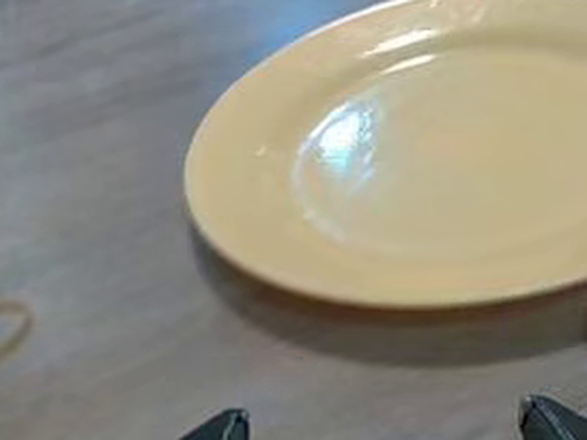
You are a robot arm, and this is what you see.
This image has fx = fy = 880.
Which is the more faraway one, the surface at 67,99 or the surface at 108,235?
surface at 67,99
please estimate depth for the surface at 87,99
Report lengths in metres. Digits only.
0.464
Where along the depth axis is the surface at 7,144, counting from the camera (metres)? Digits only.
0.446
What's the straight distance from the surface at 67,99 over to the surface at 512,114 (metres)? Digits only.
0.240
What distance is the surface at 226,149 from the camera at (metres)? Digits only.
0.357
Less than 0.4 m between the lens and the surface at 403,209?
yep
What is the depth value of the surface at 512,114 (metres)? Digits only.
0.343
